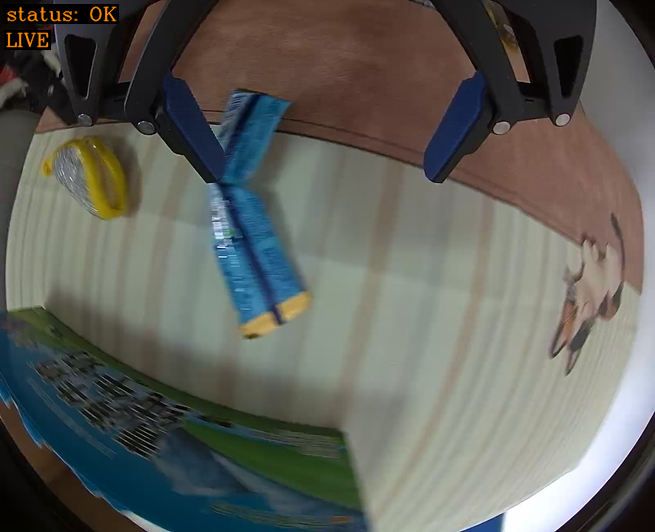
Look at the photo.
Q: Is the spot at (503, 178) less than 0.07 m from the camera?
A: No
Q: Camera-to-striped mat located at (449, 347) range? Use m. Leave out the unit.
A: 0.144
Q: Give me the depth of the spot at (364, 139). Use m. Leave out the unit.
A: 0.145
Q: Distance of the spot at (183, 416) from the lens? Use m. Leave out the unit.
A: 0.110
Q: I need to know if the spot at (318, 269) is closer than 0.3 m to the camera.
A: Yes
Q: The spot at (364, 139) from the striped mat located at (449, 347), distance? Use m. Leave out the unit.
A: 0.146
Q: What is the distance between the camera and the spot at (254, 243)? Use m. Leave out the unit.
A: 0.124
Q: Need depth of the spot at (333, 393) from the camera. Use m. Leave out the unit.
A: 0.140
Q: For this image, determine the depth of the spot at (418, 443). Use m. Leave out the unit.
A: 0.143
